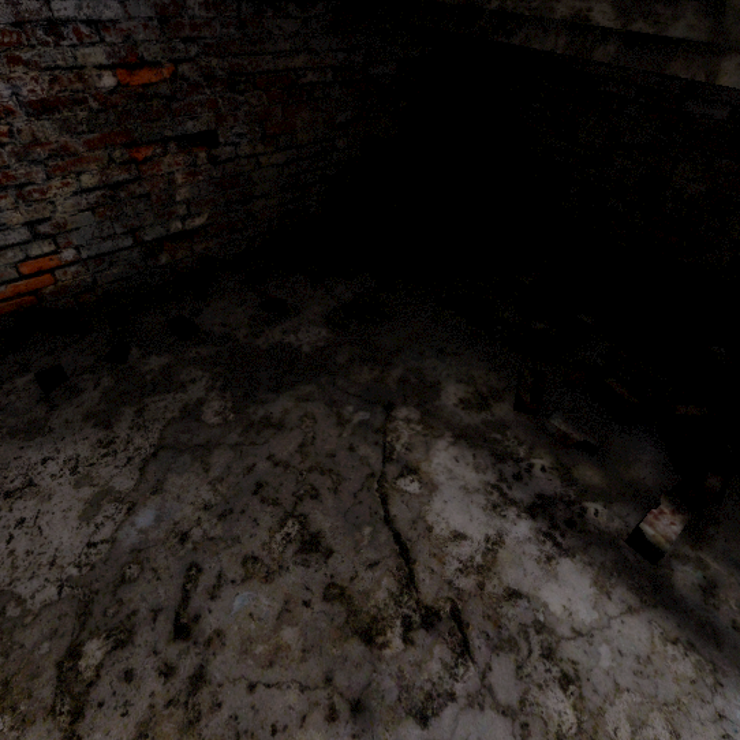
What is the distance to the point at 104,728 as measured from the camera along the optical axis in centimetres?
138

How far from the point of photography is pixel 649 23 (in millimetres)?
1528

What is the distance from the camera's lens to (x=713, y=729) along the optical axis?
145 centimetres

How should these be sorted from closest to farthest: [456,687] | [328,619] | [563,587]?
[456,687]
[328,619]
[563,587]

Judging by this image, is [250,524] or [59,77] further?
[59,77]

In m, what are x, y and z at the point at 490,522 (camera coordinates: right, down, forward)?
(0.52, 0.65, 1.91)

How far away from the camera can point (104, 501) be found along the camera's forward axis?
6.17 ft

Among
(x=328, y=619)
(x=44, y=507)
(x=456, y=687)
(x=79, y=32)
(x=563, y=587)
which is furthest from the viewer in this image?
(x=79, y=32)

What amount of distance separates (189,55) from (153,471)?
7.32 feet

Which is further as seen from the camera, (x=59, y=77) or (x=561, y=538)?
(x=59, y=77)

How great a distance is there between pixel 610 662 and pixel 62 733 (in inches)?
70.2

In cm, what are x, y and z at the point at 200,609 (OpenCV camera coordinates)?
(-61, 86, 162)

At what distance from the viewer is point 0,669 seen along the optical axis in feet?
4.80

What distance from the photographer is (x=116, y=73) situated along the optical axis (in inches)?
86.5

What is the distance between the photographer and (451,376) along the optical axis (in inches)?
99.5

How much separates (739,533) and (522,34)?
2489mm

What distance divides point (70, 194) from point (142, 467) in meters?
1.58

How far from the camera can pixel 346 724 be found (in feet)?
4.64

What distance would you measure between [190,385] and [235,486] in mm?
700

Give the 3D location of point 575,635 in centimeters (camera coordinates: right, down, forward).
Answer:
(75, 96, 162)

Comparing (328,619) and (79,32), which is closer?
(328,619)

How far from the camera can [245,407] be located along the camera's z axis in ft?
7.48

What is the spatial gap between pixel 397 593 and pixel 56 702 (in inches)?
44.8
